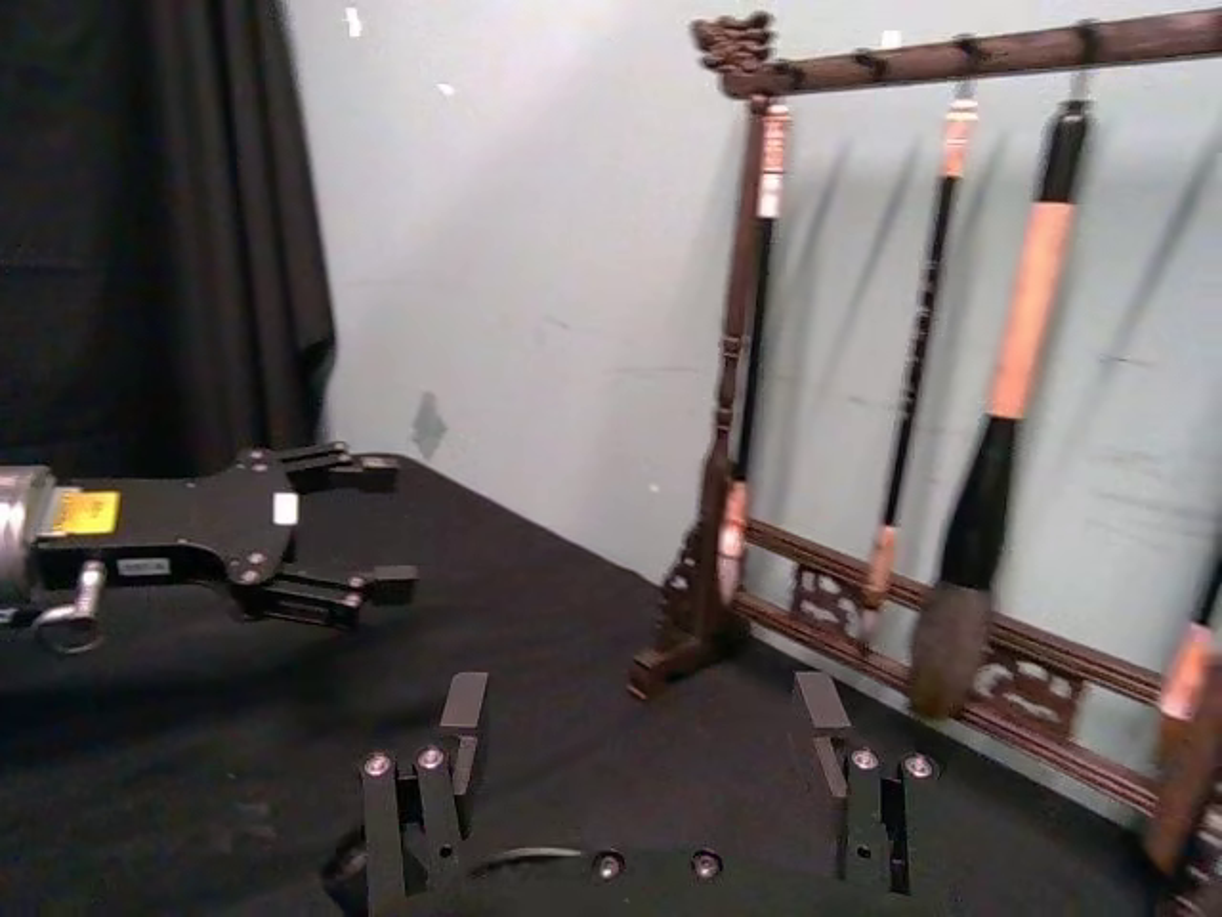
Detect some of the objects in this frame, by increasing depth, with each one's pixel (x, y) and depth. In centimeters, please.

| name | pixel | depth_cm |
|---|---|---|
| calligraphy brush | [1179, 700] | 27.5 |
| calligraphy brush | [961, 115] | 29.0 |
| calligraphy brush | [949, 637] | 31.4 |
| wooden brush rack | [1032, 684] | 32.4 |
| calligraphy brush | [732, 543] | 41.1 |
| black curtain | [165, 300] | 86.9 |

